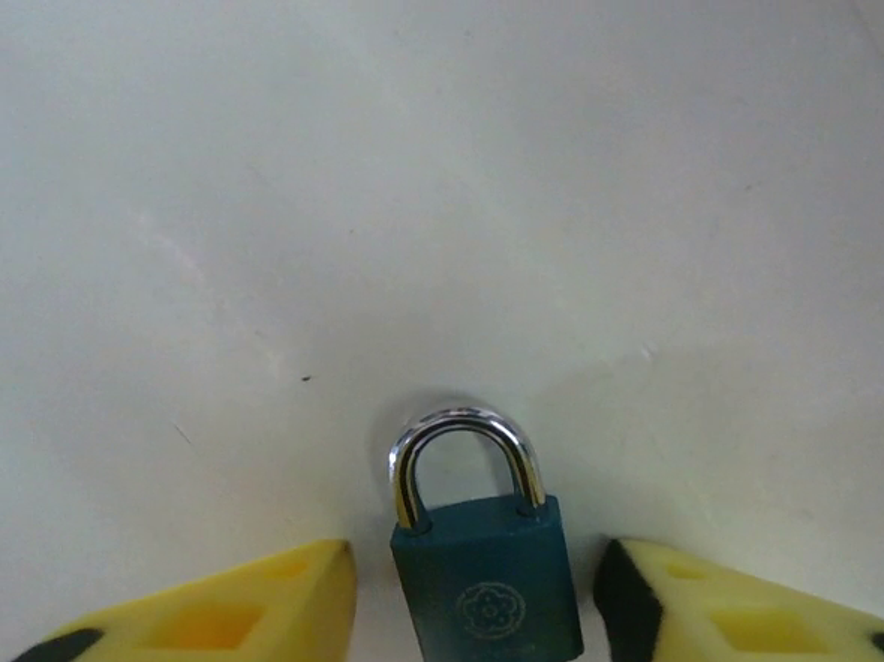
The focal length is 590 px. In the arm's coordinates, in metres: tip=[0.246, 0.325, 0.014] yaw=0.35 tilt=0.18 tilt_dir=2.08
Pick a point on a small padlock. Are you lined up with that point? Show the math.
Small padlock: at (487, 607)
Going straight down, the gripper lands at: (484, 569)
Error right in the image ≈ 0.001 m
Error up in the image ≈ 0.001 m
Image right, in the arm's axes = (cos(yaw), sin(yaw)) = (cos(0.35), sin(0.35)) = (0.939, 0.343)
Image up, in the arm's axes = (-sin(yaw), cos(yaw)) = (-0.343, 0.939)
Move = error right · image right + error up · image up = 0.001 · (0.939, 0.343) + 0.001 · (-0.343, 0.939) = (0.001, 0.001) m
Target = tip + move = (0.246, 0.325) + (0.001, 0.001) = (0.247, 0.326) m
Distance to move = √(0.001² + 0.001²) = 0.001 m
Lined up (within 0.02 m)? 0.001 < 0.02, so yes
